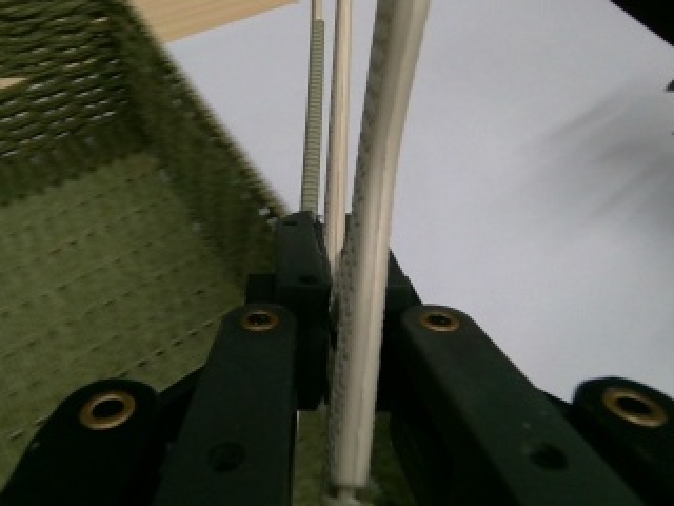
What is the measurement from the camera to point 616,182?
1.528 ft

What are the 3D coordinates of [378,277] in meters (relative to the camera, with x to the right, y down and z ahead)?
(0.006, 0.004, 0.071)

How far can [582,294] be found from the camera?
1.280 ft

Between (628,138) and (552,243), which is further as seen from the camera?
(628,138)

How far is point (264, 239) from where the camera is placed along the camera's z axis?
245 millimetres

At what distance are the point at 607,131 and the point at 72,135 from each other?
511 mm

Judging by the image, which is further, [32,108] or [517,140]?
[517,140]

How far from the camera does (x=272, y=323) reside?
7.6 cm

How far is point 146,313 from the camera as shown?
0.939ft

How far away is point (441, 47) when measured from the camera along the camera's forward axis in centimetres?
50.0

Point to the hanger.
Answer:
(369,277)

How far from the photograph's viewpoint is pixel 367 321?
7.0cm

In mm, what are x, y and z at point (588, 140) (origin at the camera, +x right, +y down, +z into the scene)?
(253, -114, 486)

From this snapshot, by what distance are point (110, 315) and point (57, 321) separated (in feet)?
0.10

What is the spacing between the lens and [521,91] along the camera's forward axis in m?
0.49

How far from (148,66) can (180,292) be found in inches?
5.63

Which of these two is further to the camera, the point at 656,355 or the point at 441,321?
the point at 656,355

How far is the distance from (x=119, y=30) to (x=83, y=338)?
19.6 cm
